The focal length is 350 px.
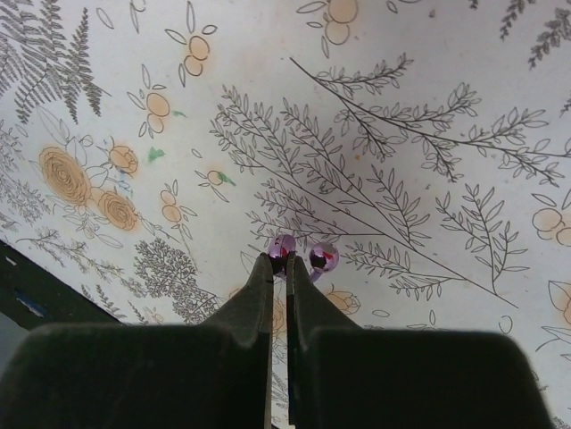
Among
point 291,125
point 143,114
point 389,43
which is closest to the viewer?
point 389,43

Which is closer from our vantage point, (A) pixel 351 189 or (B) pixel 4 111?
(A) pixel 351 189

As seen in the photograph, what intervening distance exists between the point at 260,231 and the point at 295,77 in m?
0.078

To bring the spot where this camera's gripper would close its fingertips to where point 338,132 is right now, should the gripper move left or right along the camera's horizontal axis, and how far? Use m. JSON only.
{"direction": "right", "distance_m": 0.022}

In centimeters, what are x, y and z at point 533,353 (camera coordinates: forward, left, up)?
(15.7, -11.2, -6.1)

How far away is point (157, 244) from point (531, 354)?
0.205 m

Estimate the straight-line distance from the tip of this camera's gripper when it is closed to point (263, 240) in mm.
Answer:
36

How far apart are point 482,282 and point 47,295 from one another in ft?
1.127

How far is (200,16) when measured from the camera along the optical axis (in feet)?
0.449

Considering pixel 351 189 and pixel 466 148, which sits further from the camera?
pixel 351 189

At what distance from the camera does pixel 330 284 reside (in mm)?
181

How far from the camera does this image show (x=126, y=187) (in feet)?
0.661

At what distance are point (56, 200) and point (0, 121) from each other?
0.184ft

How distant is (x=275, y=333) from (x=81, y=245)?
0.223 meters

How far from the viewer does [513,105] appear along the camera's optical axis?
11.4 centimetres

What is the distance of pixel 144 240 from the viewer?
0.220 metres

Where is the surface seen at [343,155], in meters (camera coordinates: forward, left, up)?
(0.144, -0.024, 0.026)

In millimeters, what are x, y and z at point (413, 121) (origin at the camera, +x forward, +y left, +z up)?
(127, -47, 35)

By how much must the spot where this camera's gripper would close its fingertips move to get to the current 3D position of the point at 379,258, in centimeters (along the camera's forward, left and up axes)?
(1.3, -4.5, 0.1)

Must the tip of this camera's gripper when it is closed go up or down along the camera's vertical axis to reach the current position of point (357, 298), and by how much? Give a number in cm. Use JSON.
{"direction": "down", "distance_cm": 2.2}

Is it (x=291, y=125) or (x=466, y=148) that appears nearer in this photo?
(x=466, y=148)

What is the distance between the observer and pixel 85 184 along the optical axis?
214 mm

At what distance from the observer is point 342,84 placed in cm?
13.0

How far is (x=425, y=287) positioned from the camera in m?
0.161

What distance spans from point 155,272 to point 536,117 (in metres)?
0.217

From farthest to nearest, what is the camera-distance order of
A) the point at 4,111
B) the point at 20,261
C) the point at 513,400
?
the point at 20,261 > the point at 4,111 > the point at 513,400

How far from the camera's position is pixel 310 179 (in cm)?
15.5
